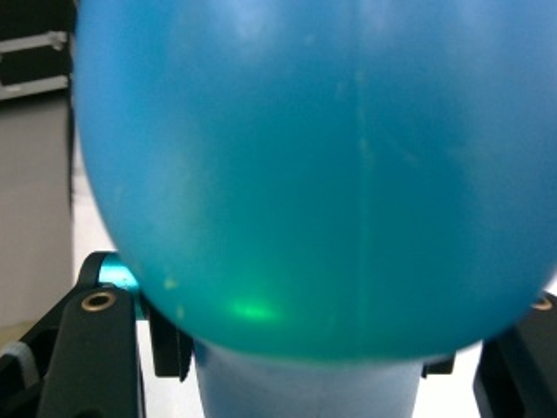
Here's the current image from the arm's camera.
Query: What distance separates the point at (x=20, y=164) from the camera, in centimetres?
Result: 149.2
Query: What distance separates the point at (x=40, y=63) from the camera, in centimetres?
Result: 181.1
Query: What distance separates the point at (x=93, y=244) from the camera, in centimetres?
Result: 35.9
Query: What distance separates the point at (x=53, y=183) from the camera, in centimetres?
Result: 139.7
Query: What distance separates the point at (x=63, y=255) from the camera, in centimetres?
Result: 114.5
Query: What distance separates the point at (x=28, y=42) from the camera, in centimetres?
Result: 173.6
